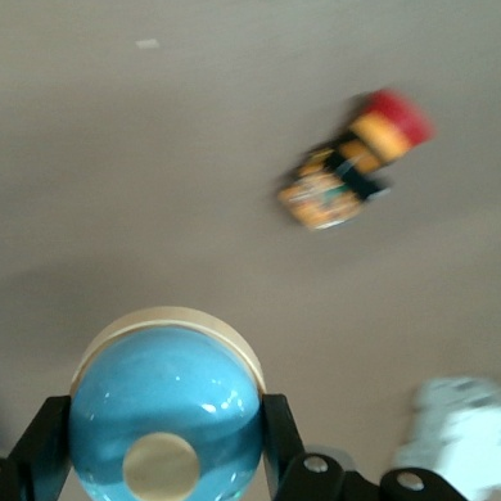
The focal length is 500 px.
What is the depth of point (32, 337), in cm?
30.5
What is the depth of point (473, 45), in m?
0.273
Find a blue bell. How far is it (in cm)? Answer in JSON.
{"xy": [166, 430], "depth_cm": 13.2}
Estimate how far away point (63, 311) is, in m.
0.301
